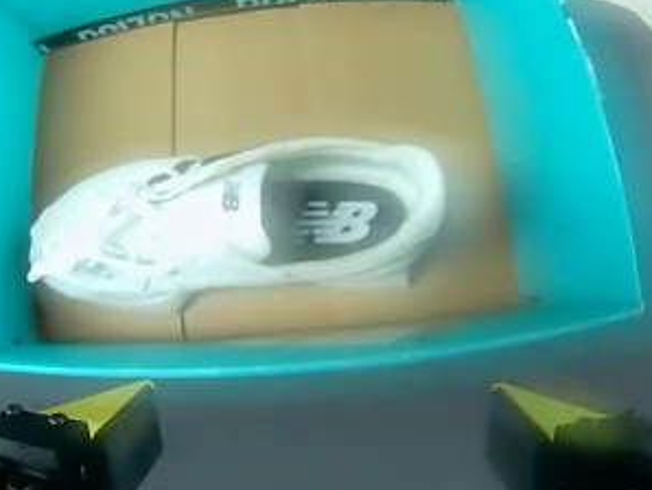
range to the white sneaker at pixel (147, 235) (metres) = 0.250
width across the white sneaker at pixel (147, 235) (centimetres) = 7.2
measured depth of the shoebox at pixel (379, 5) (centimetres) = 36.6
